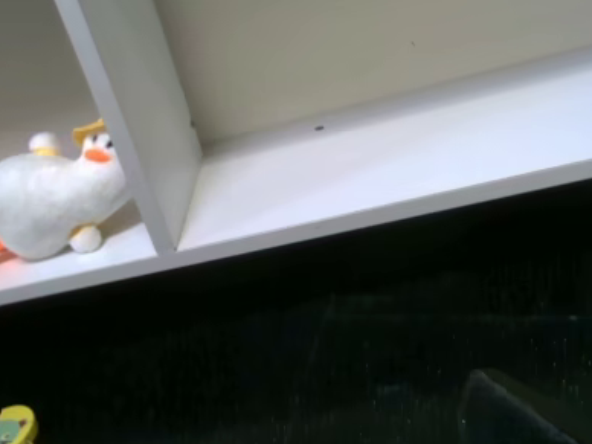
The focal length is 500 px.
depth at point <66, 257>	0.340 m
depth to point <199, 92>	0.464 m
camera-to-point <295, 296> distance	0.389 m
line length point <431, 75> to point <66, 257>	0.360 m
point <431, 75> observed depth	0.483 m
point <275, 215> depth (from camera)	0.327 m
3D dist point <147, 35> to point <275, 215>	0.169 m
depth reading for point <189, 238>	0.324 m
